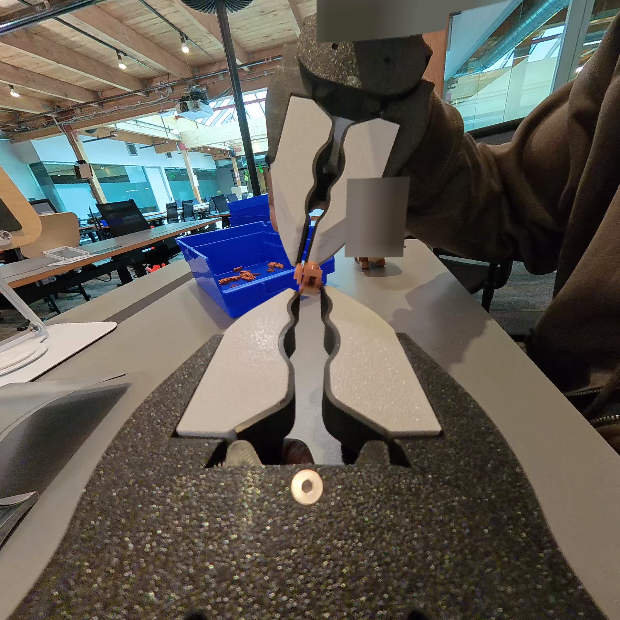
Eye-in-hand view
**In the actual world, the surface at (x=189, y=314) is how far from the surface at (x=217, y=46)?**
6192 millimetres.

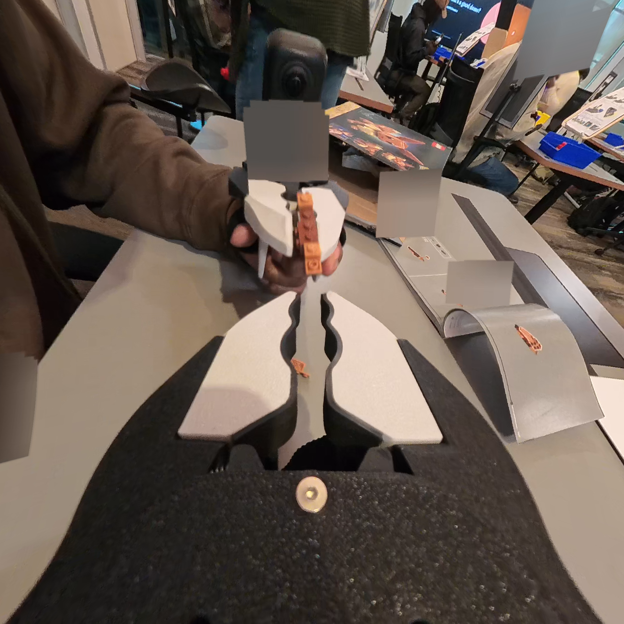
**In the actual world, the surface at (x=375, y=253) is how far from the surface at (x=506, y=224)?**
406 millimetres.

